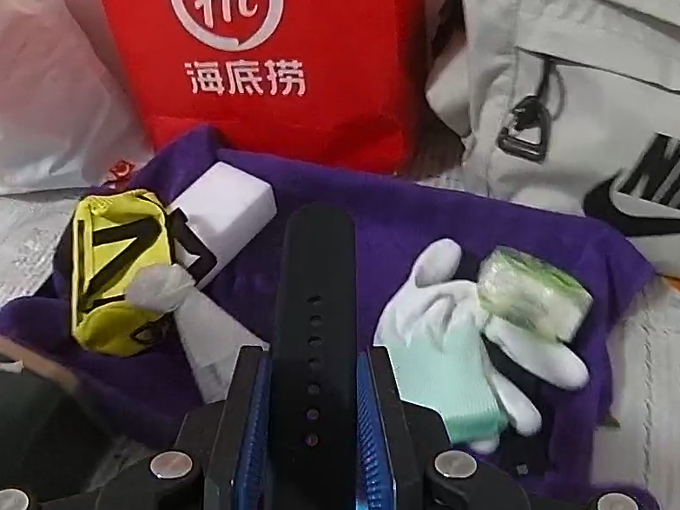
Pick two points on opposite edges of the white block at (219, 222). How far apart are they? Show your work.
Physical span ≈ 5.6 cm
Edges: (184, 190), (245, 245)
Span in pixels = √((245 − 184)² + (245 − 190)²) = 82 px
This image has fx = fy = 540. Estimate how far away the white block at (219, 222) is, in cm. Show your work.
Distance from the camera = focal length × physical span / span in pixels = 540 × 5.6 / 82 = 36.9 cm
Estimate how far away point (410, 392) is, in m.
0.245
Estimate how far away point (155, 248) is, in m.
0.321
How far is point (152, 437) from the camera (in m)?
0.249
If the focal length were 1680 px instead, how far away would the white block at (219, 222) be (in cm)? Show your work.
Distance from the camera = focal length × physical span / span in pixels = 1680 × 5.6 / 82 = 114.7 cm
